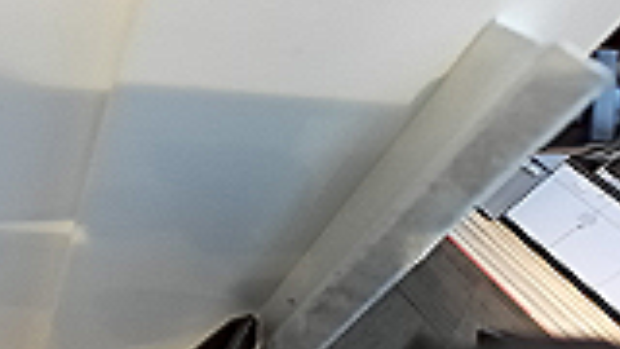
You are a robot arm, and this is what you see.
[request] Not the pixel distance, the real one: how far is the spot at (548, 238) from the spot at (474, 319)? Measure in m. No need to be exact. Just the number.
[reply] 1.8
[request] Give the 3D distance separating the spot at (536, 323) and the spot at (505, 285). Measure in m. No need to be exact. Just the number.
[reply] 0.3
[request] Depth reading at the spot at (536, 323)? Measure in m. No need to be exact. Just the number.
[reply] 2.2
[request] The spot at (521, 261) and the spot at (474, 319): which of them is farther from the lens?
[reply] spot at (521, 261)
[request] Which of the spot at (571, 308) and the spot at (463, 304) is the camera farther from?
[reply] spot at (571, 308)
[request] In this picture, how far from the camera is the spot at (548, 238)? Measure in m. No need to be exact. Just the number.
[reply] 3.1
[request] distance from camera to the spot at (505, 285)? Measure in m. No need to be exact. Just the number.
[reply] 2.4
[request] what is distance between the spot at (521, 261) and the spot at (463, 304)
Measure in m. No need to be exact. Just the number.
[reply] 1.2
